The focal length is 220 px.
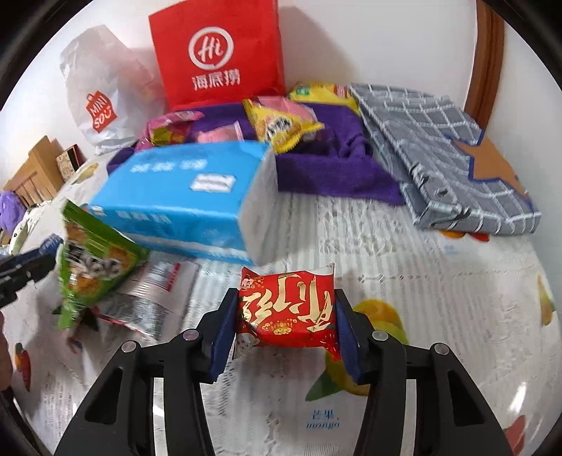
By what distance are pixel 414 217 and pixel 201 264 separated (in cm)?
18.8

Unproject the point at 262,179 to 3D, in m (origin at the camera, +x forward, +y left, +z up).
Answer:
(0.143, 0.016, 0.040)

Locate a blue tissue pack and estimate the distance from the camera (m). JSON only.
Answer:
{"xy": [190, 196], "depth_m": 0.118}

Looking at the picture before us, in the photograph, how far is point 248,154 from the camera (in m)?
0.14

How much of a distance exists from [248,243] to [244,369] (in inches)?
3.02

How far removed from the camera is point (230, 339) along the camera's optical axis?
90mm

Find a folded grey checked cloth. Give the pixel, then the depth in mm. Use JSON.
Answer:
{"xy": [436, 154], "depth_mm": 215}

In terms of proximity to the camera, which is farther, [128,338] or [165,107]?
[165,107]

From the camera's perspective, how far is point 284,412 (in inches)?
3.46

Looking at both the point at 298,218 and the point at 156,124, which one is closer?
the point at 298,218

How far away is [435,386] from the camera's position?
0.05 meters

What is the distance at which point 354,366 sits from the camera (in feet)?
0.22

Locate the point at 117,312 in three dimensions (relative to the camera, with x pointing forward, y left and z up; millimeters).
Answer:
(108, 116, -50)

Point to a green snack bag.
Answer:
[91, 260]

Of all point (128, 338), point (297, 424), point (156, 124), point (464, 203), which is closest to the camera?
point (297, 424)

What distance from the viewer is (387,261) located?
15.2 centimetres

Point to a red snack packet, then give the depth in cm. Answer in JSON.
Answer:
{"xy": [286, 309], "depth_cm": 10.0}

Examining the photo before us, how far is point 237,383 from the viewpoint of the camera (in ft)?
0.33

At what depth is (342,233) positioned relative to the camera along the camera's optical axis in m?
0.17

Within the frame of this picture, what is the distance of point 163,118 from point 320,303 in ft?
0.99
